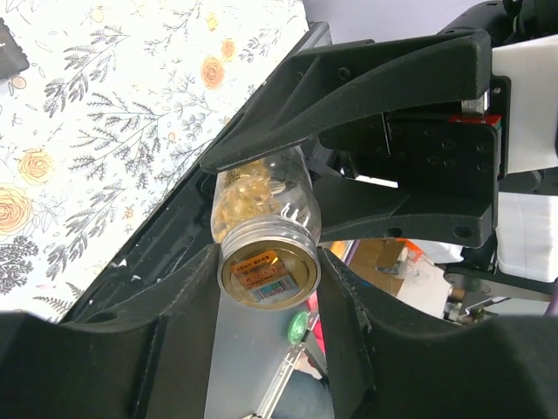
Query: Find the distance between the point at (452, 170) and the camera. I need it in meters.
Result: approx. 0.161 m
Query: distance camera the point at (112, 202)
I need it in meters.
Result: approx. 0.338 m
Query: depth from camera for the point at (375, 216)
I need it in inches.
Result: approx. 6.9 in
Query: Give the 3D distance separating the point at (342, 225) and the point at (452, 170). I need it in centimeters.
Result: approx. 5.9 cm
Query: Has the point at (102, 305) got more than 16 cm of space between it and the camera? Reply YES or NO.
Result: YES
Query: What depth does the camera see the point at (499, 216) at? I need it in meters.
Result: approx. 0.318 m
